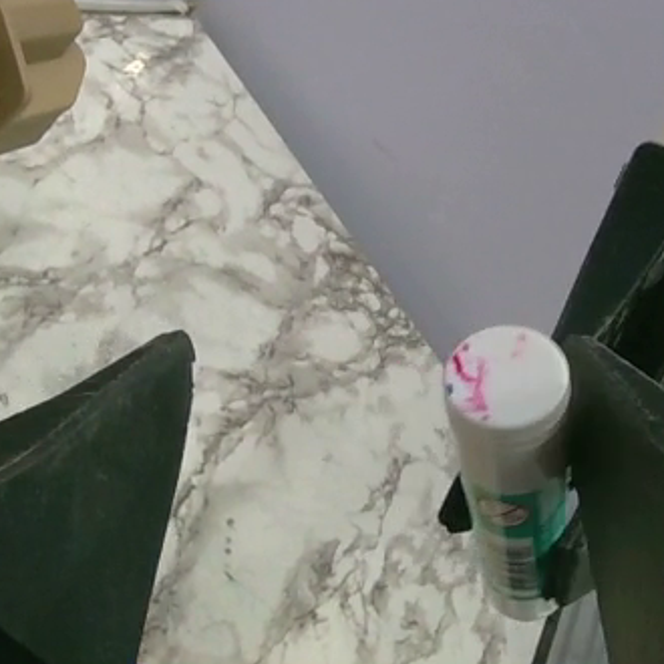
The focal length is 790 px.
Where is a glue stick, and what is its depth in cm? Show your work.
Pixel: (510, 373)
Edges: (459, 472), (566, 472)
Apparent size = 566 - 459 = 107 px
True size ≈ 1.8 cm
Distance = focal length * true size / apparent size = 790 * 1.8 / 107 = 13.3 cm
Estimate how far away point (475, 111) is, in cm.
82.1
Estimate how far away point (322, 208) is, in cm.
85.9
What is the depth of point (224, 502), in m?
0.53
